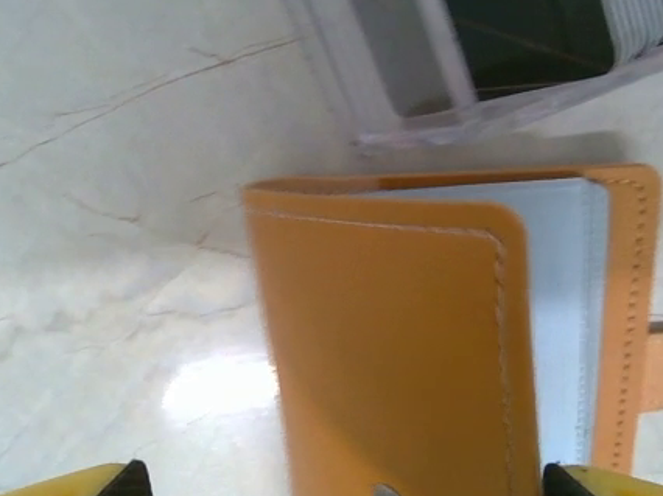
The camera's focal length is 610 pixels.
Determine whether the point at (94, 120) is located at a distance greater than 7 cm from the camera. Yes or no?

Yes.

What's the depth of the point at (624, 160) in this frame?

13.3 cm.

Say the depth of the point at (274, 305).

13.1 cm.

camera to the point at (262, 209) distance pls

12.6 cm.

